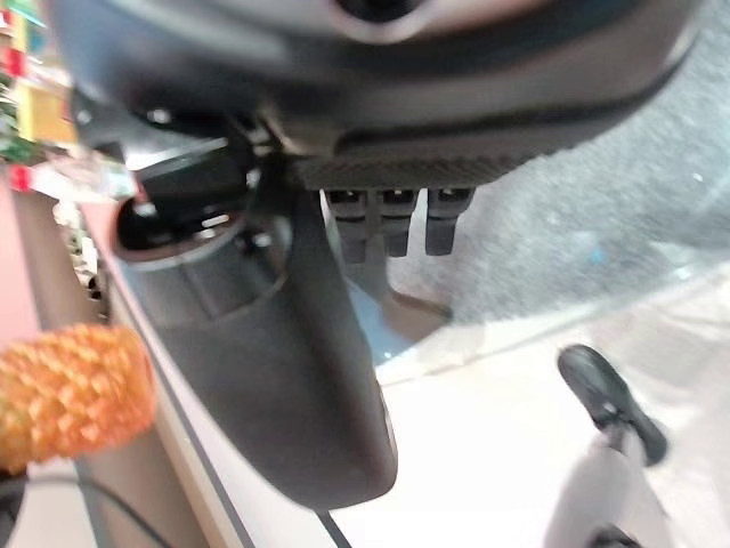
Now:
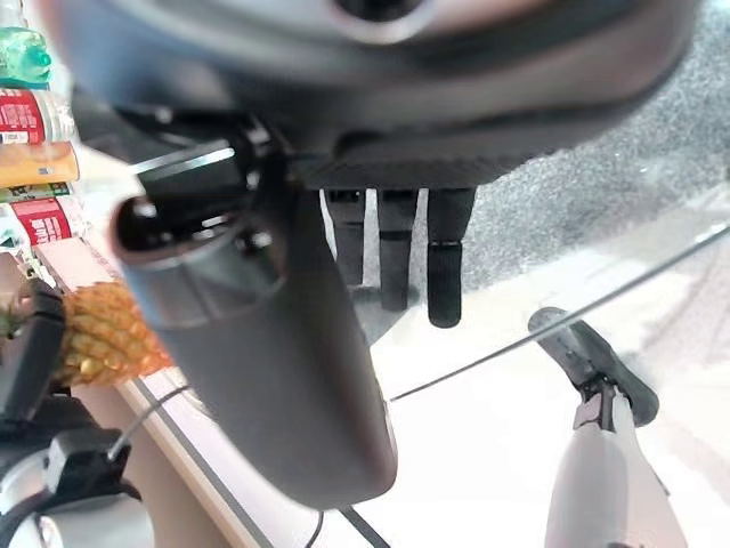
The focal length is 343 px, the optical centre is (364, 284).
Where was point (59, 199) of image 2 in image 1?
hidden
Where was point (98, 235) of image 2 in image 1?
hidden
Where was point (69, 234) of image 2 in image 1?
hidden
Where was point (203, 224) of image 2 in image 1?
on the gripper
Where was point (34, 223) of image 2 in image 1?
hidden
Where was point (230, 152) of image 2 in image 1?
moved
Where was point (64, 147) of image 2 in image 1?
hidden
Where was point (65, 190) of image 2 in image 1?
hidden
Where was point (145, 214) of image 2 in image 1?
on the gripper
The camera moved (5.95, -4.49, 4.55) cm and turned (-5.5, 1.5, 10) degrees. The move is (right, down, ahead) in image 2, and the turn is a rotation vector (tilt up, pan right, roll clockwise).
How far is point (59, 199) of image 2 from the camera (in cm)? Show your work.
Same point in image 1: hidden, so can't triangulate
Depth ~ 44.0 cm
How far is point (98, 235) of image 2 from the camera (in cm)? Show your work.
Same point in image 1: hidden, so can't triangulate
Depth ~ 47.8 cm
